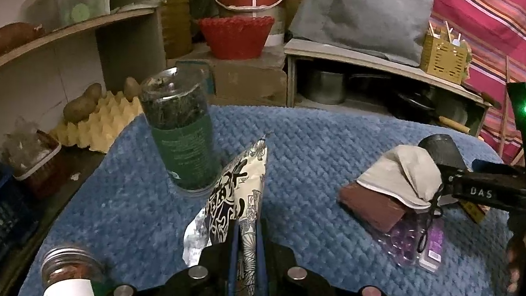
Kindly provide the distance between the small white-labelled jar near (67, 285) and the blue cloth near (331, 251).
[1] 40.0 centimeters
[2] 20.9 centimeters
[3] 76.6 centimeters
[2]
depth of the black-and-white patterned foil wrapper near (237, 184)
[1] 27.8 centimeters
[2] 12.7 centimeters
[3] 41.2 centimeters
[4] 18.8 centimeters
[2]
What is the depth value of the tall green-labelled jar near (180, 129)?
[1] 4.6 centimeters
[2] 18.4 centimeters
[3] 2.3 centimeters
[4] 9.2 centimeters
[2]
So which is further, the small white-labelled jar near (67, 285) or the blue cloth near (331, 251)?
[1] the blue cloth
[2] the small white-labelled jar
[1]
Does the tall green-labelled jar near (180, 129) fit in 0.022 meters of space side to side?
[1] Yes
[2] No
[2]
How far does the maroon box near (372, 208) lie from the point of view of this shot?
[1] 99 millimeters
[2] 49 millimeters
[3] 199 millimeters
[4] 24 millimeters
[3]
